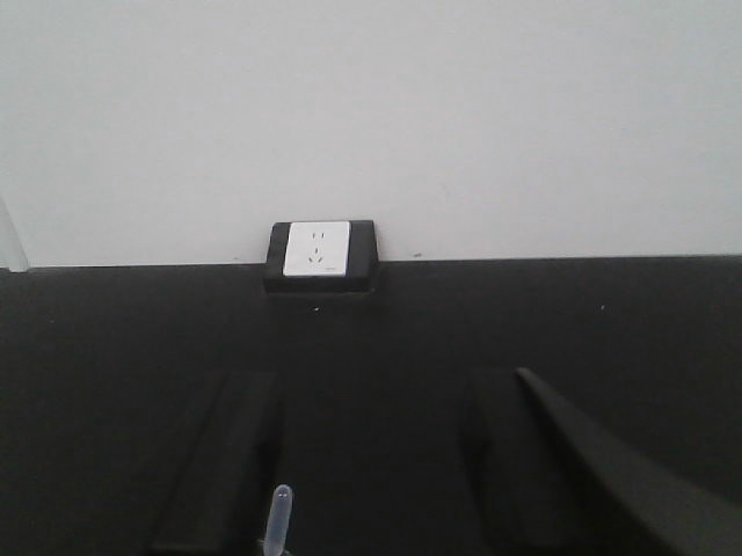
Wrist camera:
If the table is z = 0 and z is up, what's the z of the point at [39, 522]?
0.0 centimetres.
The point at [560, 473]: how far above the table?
30.9 centimetres.
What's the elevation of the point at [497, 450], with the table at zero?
30.8 centimetres.
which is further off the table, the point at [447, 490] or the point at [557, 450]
The point at [557, 450].
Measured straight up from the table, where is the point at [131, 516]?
31.8 centimetres.
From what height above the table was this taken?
37.9 centimetres.
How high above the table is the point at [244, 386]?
30.9 centimetres.
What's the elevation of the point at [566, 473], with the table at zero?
31.0 centimetres.
